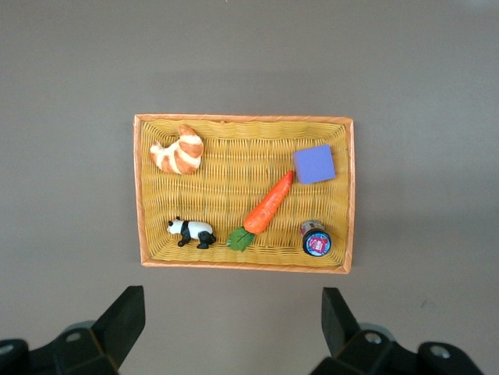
gripper move toward the croissant at (181, 158): left: 12.2 cm, up: 8.7 cm, forward: 40.5 cm
